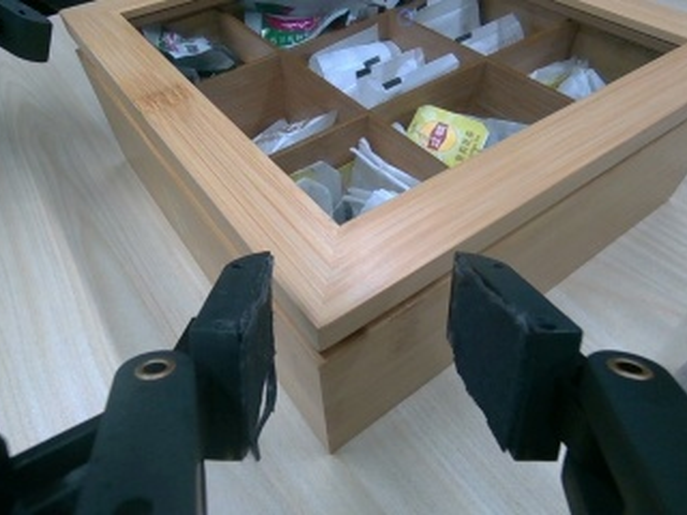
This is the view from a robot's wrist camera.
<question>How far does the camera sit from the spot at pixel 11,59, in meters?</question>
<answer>0.390 meters</answer>
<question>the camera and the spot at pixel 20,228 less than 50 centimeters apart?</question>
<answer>yes</answer>
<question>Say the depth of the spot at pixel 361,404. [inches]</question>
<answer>6.4 inches</answer>
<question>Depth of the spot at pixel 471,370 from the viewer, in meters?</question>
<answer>0.089 meters</answer>
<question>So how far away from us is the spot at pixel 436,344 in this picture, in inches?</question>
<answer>6.7 inches</answer>
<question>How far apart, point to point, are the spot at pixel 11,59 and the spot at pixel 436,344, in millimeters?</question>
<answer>441 millimeters</answer>
